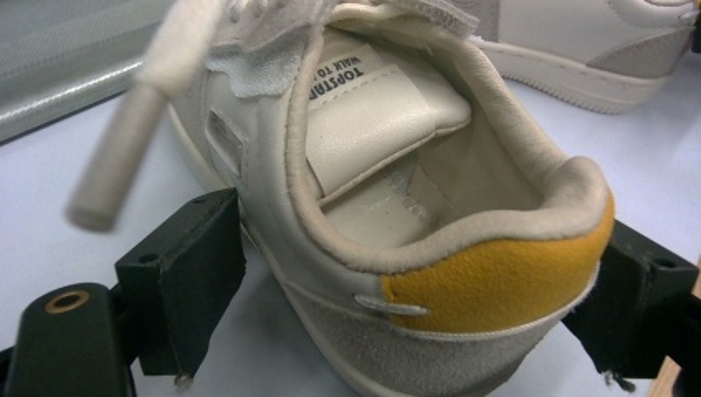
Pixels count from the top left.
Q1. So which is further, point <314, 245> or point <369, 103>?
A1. Point <369, 103> is further.

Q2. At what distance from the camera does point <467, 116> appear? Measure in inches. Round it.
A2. 3 in, roughly.

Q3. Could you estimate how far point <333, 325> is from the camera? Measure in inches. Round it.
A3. It's roughly 3 in from the lens.

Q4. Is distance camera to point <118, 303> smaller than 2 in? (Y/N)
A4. N

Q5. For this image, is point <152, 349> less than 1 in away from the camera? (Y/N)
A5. N

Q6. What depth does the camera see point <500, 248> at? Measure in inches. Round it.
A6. Point <500, 248> sits about 2 in away.

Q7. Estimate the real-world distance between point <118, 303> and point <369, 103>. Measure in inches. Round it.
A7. I get 3 in.

